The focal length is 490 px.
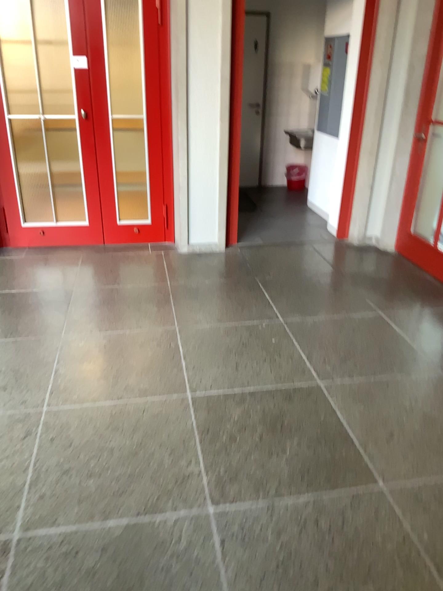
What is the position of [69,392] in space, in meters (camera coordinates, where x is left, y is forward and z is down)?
(0.75, 2.42, 0.48)

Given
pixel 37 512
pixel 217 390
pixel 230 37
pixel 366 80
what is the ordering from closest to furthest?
pixel 37 512 < pixel 217 390 < pixel 230 37 < pixel 366 80

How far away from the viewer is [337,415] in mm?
2309

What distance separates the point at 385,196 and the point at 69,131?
270cm

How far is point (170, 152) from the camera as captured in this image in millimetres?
4145

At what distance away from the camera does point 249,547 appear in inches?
65.7

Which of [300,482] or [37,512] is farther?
[300,482]

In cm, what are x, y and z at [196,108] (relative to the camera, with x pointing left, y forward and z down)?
(21, 384, -144)

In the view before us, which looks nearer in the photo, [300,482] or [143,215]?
[300,482]

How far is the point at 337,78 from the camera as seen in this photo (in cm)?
449

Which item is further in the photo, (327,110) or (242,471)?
(327,110)

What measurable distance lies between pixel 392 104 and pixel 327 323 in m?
2.04

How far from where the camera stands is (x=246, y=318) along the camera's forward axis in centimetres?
317

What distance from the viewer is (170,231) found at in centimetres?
442

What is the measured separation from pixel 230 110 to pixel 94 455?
116 inches

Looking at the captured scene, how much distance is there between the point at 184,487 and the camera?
1.89 metres

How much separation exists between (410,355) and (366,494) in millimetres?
1132

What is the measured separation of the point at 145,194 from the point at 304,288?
1.77m

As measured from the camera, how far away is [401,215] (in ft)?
13.6

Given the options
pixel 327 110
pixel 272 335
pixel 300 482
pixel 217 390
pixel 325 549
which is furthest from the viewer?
pixel 327 110

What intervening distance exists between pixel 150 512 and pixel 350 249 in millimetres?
3217

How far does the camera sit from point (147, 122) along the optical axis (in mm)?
4020

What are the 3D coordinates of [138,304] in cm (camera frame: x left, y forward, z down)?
(56, 330, 7)
